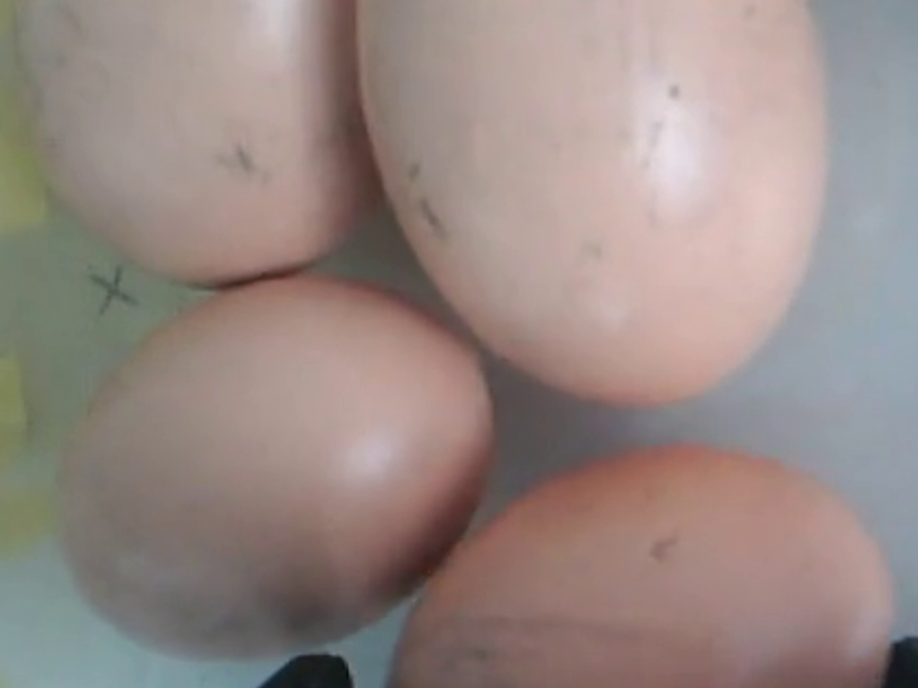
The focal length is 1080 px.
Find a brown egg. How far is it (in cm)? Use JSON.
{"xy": [276, 468], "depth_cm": 11.4}
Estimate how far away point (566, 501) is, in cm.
11.0
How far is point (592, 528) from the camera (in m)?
0.106
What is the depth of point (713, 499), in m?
0.107
